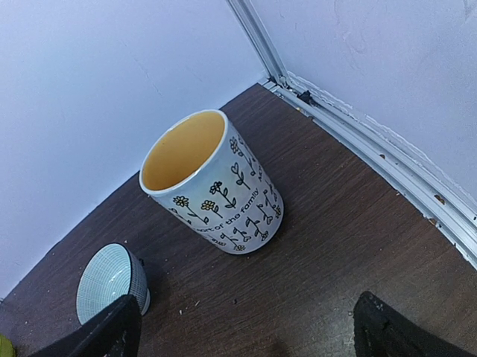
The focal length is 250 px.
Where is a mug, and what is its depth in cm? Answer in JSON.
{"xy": [201, 171], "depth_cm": 16.4}
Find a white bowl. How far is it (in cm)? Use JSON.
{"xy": [113, 274], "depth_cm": 28.1}
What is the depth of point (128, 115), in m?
0.442
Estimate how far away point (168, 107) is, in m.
0.462
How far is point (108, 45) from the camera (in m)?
0.359
